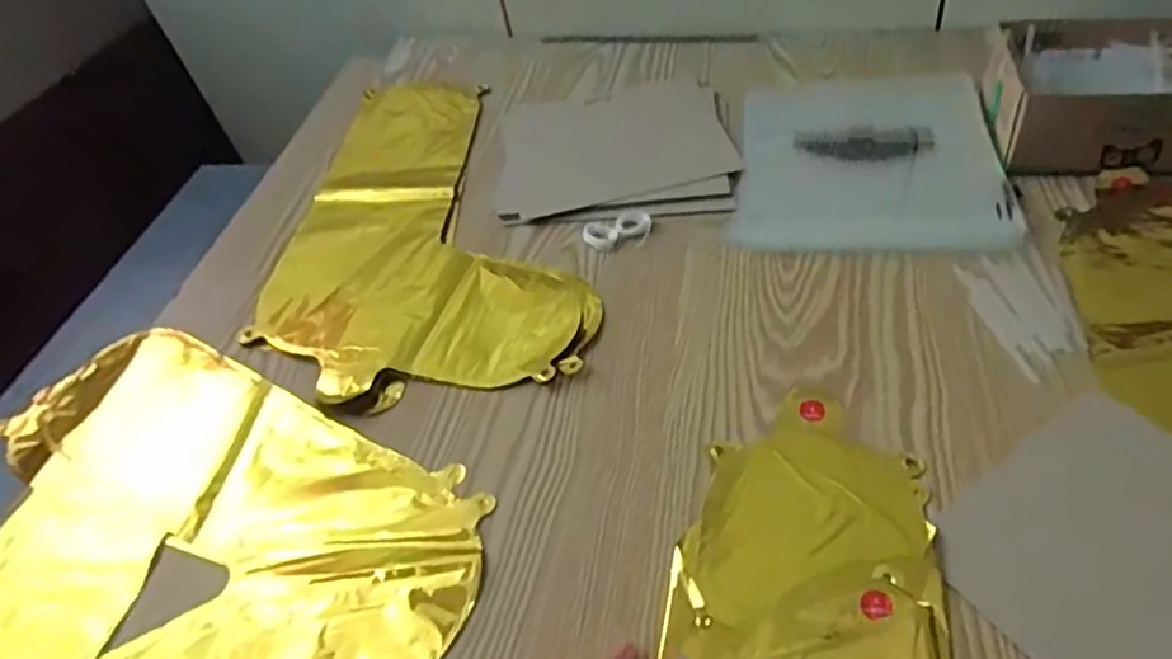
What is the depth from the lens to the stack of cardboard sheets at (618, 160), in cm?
65.7
